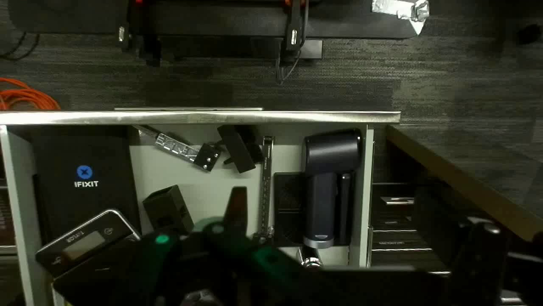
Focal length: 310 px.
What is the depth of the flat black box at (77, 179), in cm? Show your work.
Physical size ≈ 14.1 cm
Opposite edges: (34, 185), (132, 173)
Apparent size = √((132 - 34)² + (185 - 173)²) = 99 px
Depth = focal length × physical size / apparent size = 310 × 14.1 / 99 = 44.2 cm
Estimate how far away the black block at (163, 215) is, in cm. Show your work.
Physical size ≈ 5.6 cm
Opposite edges: (150, 221), (186, 206)
Apparent size = √((186 - 150)² + (221 - 206)²) = 39 px
Depth = focal length × physical size / apparent size = 310 × 5.6 / 39 = 44.5 cm
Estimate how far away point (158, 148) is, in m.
0.49
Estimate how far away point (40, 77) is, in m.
1.23
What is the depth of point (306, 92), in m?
1.28
